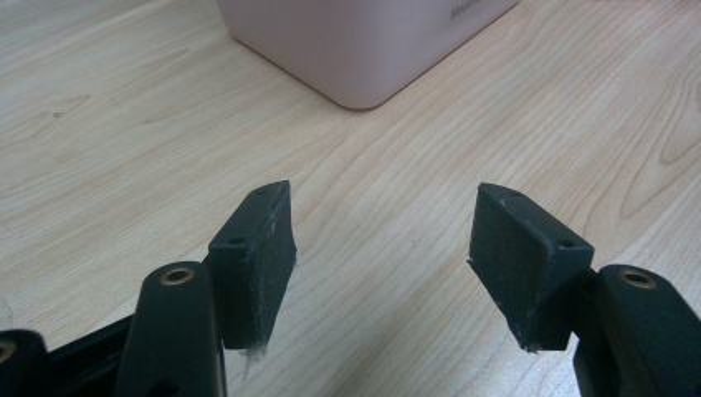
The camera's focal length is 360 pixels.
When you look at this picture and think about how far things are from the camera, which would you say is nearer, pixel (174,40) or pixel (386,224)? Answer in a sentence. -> I'd say pixel (386,224).
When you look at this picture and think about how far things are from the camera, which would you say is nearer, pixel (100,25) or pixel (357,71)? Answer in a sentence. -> I'd say pixel (357,71).
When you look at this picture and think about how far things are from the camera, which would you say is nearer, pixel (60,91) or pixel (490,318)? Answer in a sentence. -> I'd say pixel (490,318).
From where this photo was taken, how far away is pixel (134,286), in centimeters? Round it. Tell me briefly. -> 16cm, roughly.
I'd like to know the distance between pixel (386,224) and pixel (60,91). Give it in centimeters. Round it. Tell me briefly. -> roughly 23cm
